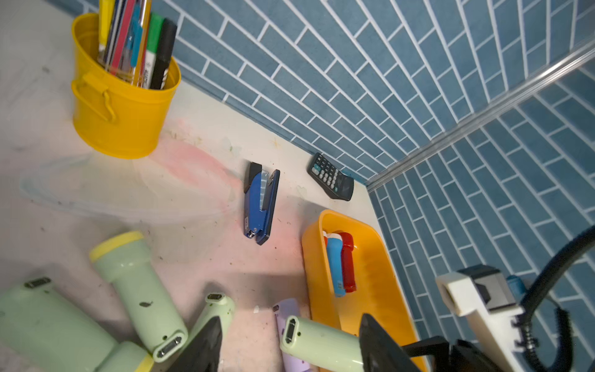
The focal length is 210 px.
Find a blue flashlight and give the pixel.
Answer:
[334,267]

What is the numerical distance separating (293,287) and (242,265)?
10.5 cm

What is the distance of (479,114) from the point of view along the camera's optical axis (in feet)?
1.99

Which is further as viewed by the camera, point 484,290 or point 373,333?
point 484,290

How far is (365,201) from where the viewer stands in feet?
2.44

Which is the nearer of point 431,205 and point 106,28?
point 106,28

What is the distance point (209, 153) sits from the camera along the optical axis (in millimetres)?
375

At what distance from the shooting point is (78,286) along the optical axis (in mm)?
200

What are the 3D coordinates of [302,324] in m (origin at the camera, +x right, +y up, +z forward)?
(0.013, -0.125, 0.222)

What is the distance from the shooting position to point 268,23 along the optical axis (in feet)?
1.27

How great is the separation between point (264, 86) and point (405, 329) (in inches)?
22.96

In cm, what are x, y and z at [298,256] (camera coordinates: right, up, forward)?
(1.4, -10.4, 40.7)

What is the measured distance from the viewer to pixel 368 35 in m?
0.42

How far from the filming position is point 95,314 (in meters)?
0.20

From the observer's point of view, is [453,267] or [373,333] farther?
[453,267]

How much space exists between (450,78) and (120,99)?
671mm

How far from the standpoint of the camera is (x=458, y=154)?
0.64m

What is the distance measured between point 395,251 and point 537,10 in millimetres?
625
